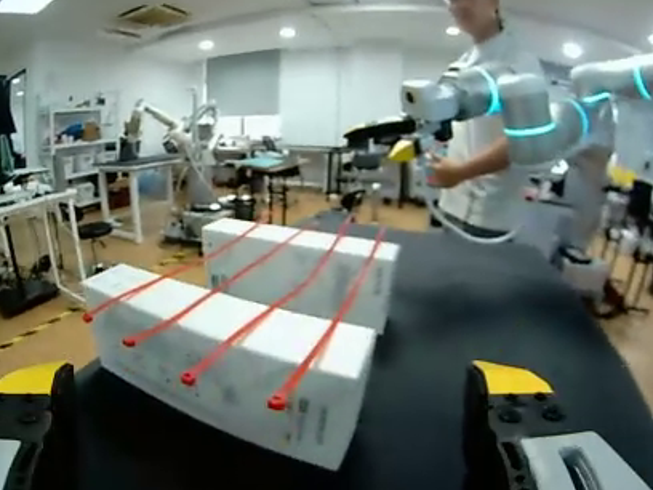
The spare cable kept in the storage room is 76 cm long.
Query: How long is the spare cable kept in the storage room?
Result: The spare cable is 76 cm long.
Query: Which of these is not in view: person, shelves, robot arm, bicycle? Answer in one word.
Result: Bicycle
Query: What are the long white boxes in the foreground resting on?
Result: A black table surface
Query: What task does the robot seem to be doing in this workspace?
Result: Handling boxes with red straps
Query: Estimate the true distance between the spot near x=234, y=324 and the point at x=183, y=354. No need to be exact.
Result: 5 cm
